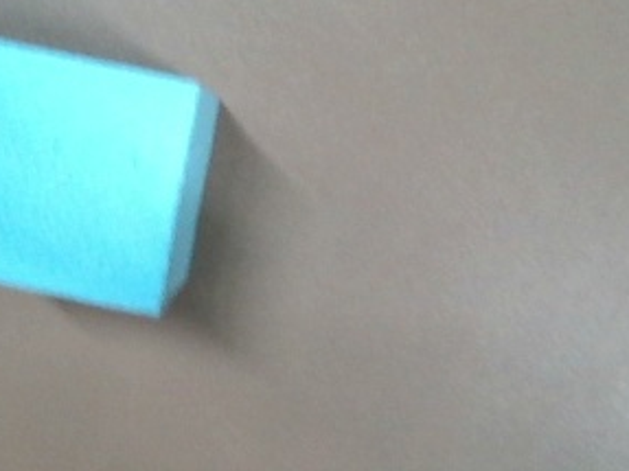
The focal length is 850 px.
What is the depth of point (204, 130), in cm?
23.7
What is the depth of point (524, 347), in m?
0.277
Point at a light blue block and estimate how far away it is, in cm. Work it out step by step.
Position in the image: (73, 174)
Opposite edges: (46, 294), (96, 61)
Size in the image = √((96 − 46)² + (294 − 61)²) = 238 px
Actual size ≈ 5.9 cm
Depth = focal length × actual size ÷ size in the image = 850 × 5.9 ÷ 238 = 21.1 cm
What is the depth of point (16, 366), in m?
0.280
